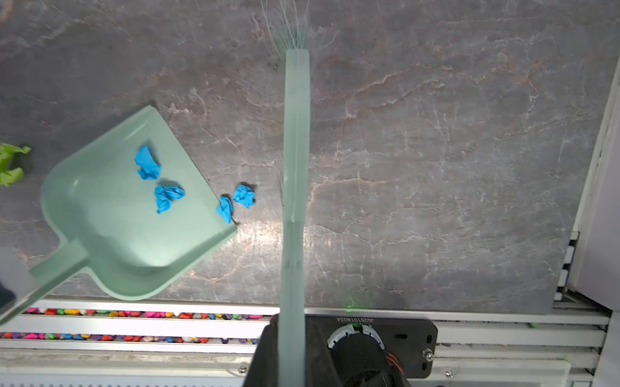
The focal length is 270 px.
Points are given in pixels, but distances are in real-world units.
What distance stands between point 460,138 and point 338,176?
134 mm

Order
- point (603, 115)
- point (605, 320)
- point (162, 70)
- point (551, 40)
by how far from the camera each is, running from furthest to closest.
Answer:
point (605, 320) → point (603, 115) → point (551, 40) → point (162, 70)

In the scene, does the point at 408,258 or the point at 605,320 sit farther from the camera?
the point at 605,320

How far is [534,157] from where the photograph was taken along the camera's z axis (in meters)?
0.32

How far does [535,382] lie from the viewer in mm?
382

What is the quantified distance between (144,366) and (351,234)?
282 millimetres

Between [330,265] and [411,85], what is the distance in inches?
7.78

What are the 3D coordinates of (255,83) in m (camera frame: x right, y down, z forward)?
(-0.054, -0.101, 0.262)

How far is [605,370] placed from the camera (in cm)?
38.2

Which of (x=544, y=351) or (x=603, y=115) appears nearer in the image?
(x=603, y=115)

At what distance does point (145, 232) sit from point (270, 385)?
0.27m

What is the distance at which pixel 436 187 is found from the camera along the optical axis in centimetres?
30.9

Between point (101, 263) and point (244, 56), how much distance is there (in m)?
0.25

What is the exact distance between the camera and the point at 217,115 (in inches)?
10.36

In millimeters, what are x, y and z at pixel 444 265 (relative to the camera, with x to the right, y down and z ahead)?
(152, 77, 331)

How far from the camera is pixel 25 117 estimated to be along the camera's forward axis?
241 mm

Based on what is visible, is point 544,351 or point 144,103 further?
point 544,351

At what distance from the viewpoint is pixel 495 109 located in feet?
0.98

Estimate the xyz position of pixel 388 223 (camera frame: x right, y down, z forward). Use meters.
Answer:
(0.085, 0.031, 0.311)

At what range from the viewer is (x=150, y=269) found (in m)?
0.29

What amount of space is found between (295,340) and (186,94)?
24.6 centimetres

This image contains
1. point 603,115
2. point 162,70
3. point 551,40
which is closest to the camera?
point 162,70

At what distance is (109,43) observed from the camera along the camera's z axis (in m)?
0.24
